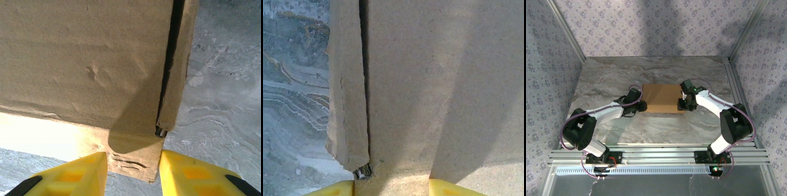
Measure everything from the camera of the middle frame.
Operator: dist the surface at <407, 46> to the box at <432, 66>? Reply in plain English.
Robot: Close to 1 centimeter.
Operator: From the surface at <321, 139>, how far is the surface at <418, 39>? Reply in plain English.
Robot: ~7 centimeters
Operator: From this vantage point, how far off is the box at <432, 66>? Reply in plain English.
Robot: 9 centimeters, roughly.
Operator: In this picture, how far from the camera is the surface at <518, 85>? Reply in plain English.
Robot: Around 10 centimeters.
Operator: Quick check: how far is the surface at <518, 85> from the surface at <323, 163>? Reply in plain English.
Robot: I'd say 10 centimeters.
Operator: Estimate the camera's range to the surface at <407, 46>. Reply in plain English.
Robot: That's 8 centimeters.
Operator: Which is closer to where the photo was taken from, the surface at <398, 59> or the surface at <321, 139>? Reply in plain English.
Robot: The surface at <398, 59> is in front.
